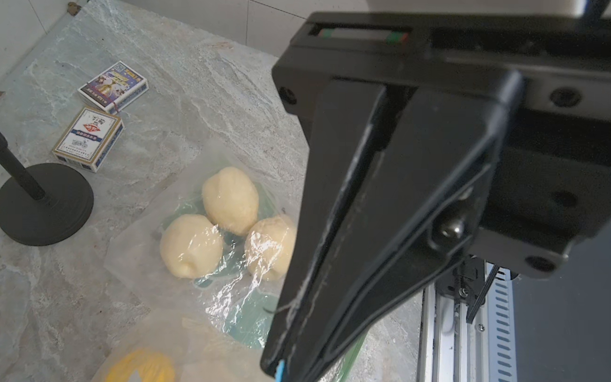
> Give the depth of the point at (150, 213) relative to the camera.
42.5 centimetres.
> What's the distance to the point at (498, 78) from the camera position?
8.1 centimetres.
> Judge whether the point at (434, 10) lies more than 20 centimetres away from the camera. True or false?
False.
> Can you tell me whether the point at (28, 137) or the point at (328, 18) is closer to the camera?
The point at (328, 18).
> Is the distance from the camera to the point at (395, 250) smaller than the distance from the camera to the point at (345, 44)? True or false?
True.
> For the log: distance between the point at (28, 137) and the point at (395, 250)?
56.6 centimetres.
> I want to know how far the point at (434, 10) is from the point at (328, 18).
3.2 centimetres.
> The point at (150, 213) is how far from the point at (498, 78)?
43.6 centimetres.
